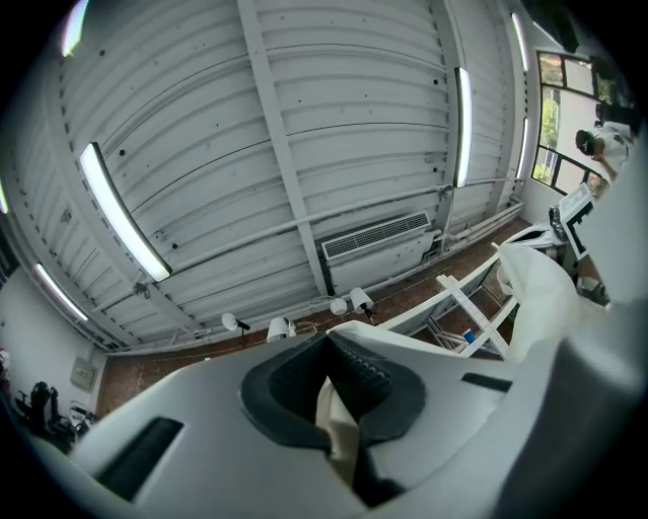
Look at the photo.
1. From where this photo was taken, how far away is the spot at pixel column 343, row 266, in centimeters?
Roughly 148.7 centimeters.
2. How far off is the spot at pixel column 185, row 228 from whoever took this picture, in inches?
Maybe 42.6 inches.
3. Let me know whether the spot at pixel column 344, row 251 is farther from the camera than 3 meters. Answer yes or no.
no
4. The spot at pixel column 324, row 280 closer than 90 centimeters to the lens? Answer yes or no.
no
